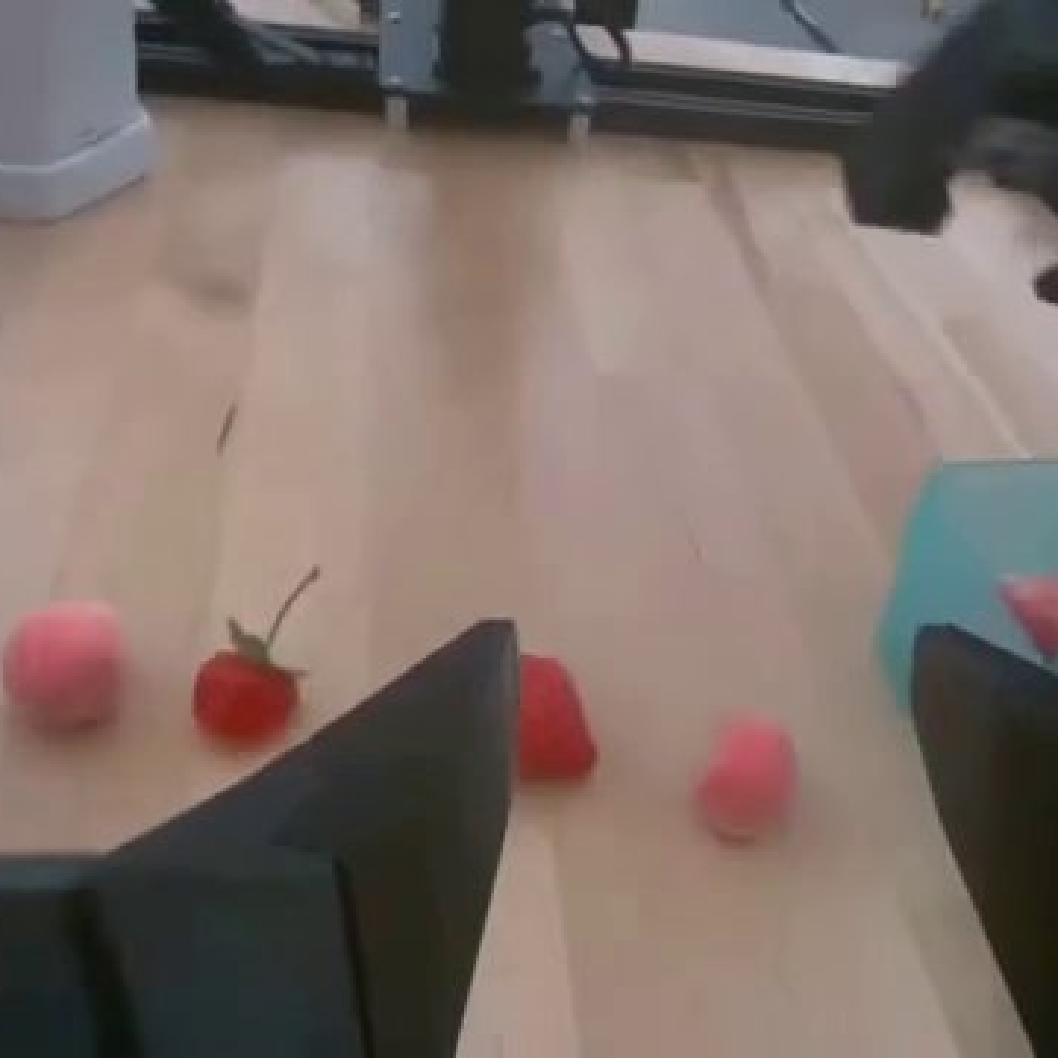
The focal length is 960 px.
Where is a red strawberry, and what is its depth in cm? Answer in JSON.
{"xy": [551, 721], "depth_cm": 25.7}
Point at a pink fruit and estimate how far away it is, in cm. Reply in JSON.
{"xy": [1035, 592], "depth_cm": 31.8}
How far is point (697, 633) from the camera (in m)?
0.319
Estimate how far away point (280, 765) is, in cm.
7.2
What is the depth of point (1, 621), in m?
0.276
